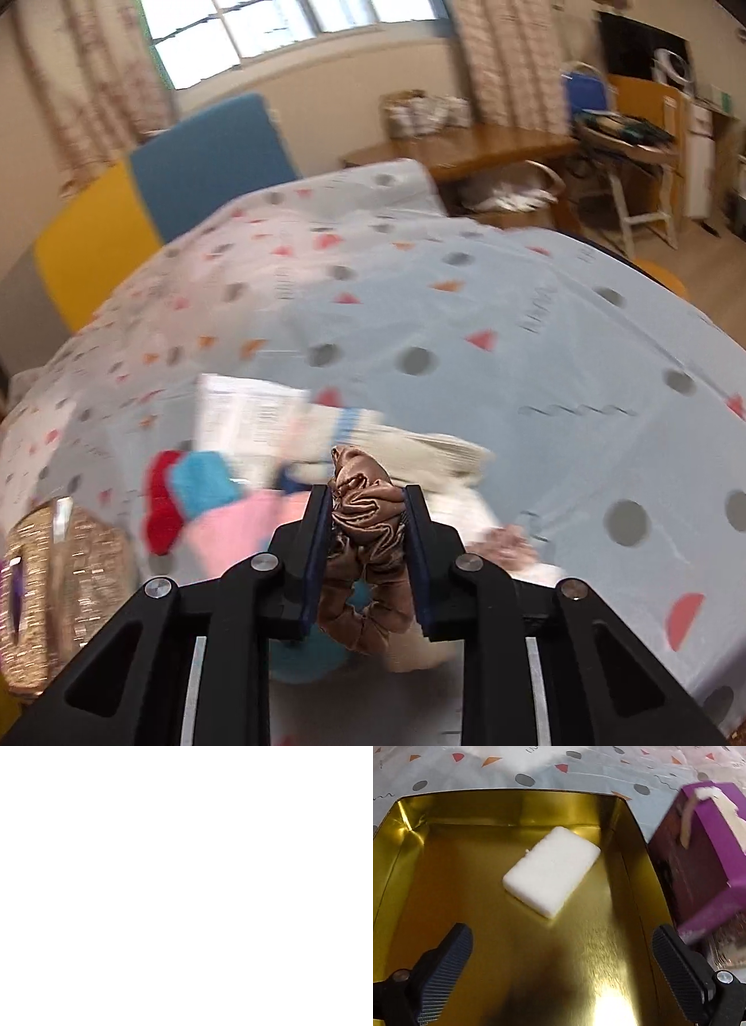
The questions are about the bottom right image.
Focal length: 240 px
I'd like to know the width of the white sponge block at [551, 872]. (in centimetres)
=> 5.9 centimetres
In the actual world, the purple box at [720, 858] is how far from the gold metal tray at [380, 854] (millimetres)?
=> 312 millimetres
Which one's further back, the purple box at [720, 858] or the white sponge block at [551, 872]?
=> the white sponge block
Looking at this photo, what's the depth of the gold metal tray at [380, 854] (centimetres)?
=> 20.8 centimetres
